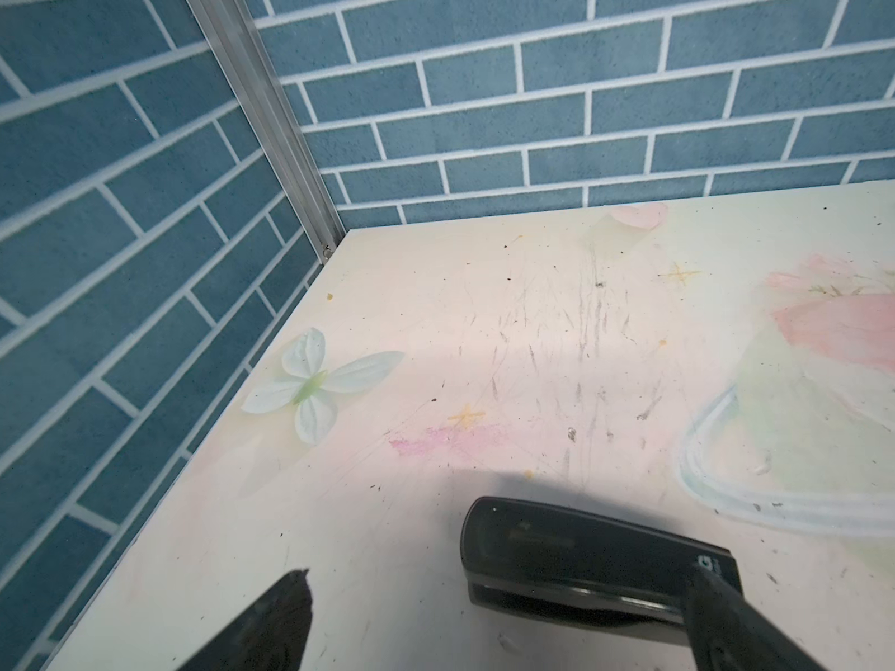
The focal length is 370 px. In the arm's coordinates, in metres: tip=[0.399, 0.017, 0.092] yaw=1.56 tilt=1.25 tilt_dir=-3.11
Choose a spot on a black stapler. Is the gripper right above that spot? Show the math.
Black stapler: at (557, 565)
Where the gripper would land: (519, 646)
Gap right in the picture: about 0.018 m
Gap up in the picture: about 0.014 m
Picture right, in the arm's axes = (cos(yaw), sin(yaw)) = (cos(1.56), sin(1.56)) = (0.011, 1.000)
Picture up, in the arm's axes = (-sin(yaw), cos(yaw)) = (-1.000, 0.011)
Move = gap right * picture right + gap up * picture up = 0.018 * (0.011, 1.000) + 0.014 * (-1.000, 0.011) = (-0.014, 0.018) m
Target = tip + move = (0.399, 0.017) + (-0.014, 0.018) = (0.385, 0.035) m
Length of the move = sqrt((-0.014)^2 + 0.018^2) = 0.023 m
Lined up (within 0.02 m)? 0.023 >= 0.02, so no
